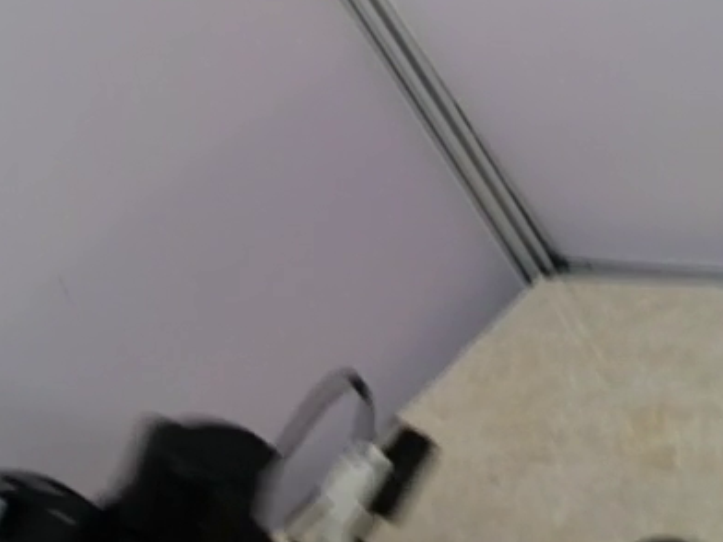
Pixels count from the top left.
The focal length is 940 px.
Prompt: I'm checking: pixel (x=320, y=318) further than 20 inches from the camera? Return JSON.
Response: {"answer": true}

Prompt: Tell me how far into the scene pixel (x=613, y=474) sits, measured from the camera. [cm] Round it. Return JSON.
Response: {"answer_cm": 65}

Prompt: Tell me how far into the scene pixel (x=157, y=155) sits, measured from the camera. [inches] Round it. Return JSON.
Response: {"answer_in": 34}

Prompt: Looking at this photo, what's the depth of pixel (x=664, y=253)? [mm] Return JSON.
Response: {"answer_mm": 877}

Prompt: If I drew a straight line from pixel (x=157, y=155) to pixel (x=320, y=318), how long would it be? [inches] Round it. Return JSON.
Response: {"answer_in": 9}

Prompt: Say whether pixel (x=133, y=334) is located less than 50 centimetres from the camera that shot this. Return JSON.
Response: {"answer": false}

